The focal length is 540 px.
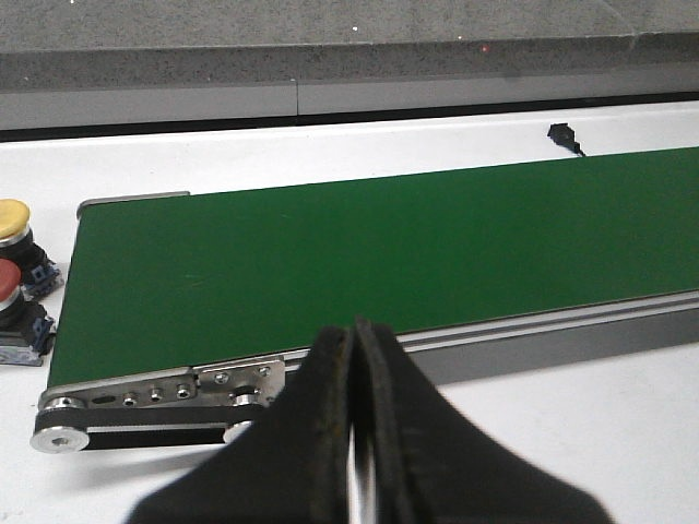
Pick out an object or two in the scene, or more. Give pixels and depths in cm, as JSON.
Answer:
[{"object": "red button", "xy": [10, 287], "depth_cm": 33.8}, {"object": "white tabletop", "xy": [568, 414], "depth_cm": 38.4}]

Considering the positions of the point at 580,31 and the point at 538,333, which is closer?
the point at 538,333

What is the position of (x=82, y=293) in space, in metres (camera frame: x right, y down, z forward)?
(-0.170, 0.034, 0.344)

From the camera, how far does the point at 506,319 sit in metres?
0.351

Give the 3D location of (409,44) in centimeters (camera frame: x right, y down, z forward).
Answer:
(6.1, -20.4, 56.2)

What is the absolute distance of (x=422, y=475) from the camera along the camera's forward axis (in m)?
0.062

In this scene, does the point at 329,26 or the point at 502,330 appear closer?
the point at 502,330

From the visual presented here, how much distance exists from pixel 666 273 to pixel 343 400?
38.2cm

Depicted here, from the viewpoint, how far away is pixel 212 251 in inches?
14.76

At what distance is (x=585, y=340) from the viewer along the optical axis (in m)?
0.389

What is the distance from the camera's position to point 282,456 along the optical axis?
66mm

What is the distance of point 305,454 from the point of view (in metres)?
0.066

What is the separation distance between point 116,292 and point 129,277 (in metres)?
0.013

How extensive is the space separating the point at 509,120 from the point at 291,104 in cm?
25.8

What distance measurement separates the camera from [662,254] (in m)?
0.404

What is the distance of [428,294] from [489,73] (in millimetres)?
347

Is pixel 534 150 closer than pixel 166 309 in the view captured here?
No

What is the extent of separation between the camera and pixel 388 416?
0.254ft
